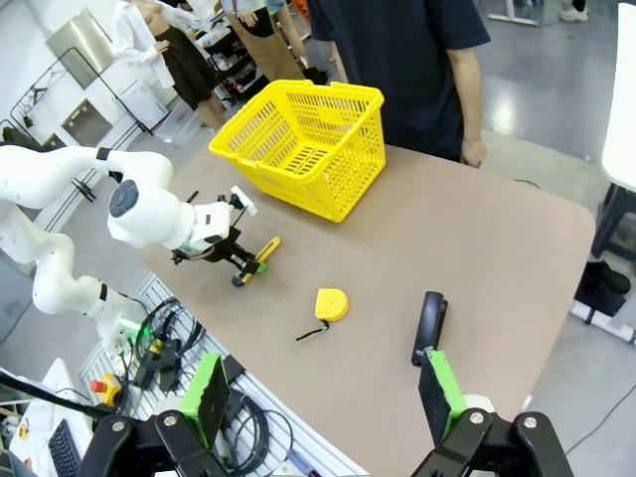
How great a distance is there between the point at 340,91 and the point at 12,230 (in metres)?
0.85

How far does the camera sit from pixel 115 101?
139.01 inches

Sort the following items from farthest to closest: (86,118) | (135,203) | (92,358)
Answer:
(86,118) → (92,358) → (135,203)

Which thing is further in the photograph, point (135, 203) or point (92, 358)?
point (92, 358)

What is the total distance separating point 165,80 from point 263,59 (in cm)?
67.0

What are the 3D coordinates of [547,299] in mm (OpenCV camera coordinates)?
(378, 86, 508)

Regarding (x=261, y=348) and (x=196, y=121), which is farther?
(x=196, y=121)

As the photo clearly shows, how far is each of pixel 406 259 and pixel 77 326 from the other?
284.3cm

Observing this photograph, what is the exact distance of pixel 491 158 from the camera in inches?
71.59

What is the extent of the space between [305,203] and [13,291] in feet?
13.11

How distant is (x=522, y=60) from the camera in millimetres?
2158

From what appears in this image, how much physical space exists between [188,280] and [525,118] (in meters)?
2.10

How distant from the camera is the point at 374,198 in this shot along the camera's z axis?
764 millimetres

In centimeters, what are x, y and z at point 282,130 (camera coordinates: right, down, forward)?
(-9.4, -30.7, 90.7)

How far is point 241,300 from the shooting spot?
0.76 meters

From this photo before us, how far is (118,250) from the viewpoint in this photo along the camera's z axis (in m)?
2.74

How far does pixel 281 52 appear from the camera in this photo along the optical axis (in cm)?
205.3

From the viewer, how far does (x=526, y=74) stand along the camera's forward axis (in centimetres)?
206.9

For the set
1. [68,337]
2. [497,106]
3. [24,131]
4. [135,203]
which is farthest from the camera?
[24,131]

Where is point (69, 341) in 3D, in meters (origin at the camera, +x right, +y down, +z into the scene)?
(-2.040, 0.766, 2.380)

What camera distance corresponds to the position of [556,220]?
0.57 meters

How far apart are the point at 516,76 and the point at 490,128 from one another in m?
0.65

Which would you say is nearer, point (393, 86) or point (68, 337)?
point (393, 86)
